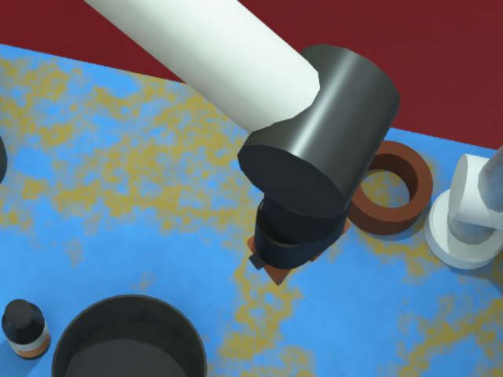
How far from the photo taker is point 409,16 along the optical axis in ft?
8.269

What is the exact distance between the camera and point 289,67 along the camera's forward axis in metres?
0.685

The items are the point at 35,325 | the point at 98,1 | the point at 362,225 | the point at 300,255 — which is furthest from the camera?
the point at 362,225

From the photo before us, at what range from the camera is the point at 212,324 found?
1198 millimetres

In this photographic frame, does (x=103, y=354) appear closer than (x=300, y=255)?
No

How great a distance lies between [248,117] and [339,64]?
7.7 centimetres

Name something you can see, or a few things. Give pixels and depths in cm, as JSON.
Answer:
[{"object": "bottle", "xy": [26, 329], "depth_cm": 107.1}]

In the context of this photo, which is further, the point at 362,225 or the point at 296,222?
the point at 362,225

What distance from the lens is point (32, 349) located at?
1.121 meters

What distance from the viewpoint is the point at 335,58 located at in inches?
27.83

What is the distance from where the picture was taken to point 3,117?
4.216 feet

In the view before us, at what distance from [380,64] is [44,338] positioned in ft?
5.002

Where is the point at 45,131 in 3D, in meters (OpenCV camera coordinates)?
(-0.270, -0.075, 1.282)

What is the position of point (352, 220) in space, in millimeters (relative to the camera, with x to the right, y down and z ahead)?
(131, 41, 1264)

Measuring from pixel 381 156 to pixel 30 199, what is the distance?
454 mm

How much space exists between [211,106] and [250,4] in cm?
122.6

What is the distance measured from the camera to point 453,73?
246.2cm

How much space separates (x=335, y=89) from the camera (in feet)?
2.279
